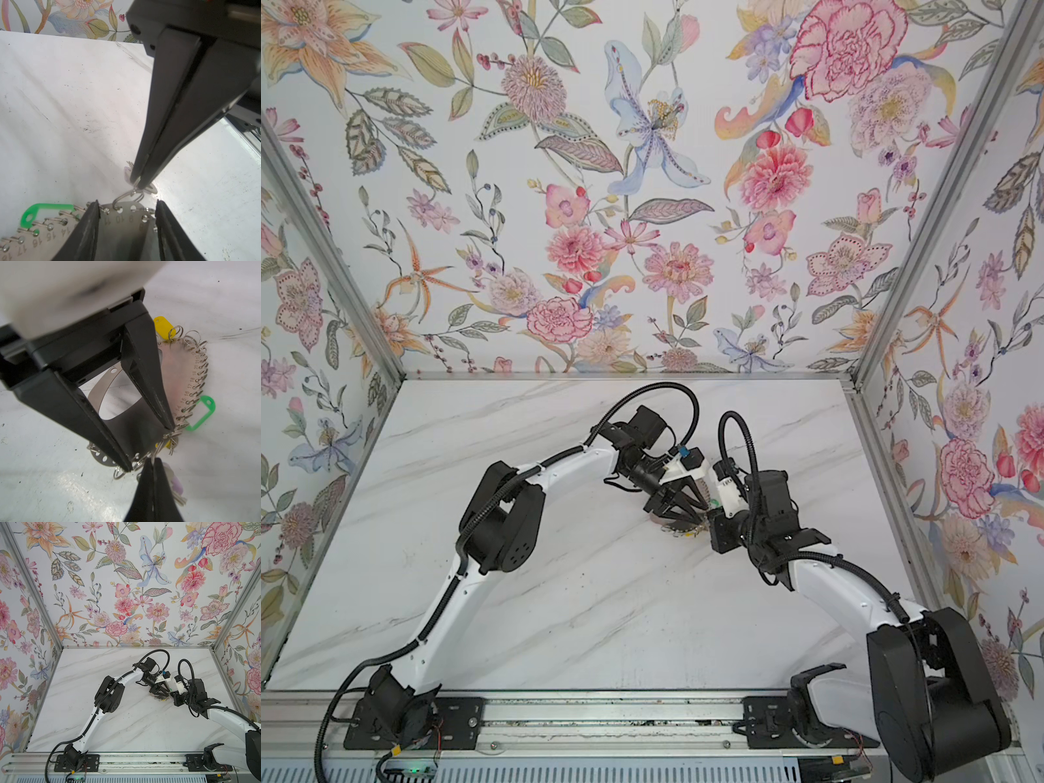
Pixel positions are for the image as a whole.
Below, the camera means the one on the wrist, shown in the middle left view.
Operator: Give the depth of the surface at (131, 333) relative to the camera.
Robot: 3.6 inches
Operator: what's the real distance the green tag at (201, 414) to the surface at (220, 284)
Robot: 7.8 inches
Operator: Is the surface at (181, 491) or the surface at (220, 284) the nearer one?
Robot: the surface at (181, 491)
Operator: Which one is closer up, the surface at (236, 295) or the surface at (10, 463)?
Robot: the surface at (236, 295)
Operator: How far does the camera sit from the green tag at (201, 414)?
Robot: 6.5 inches
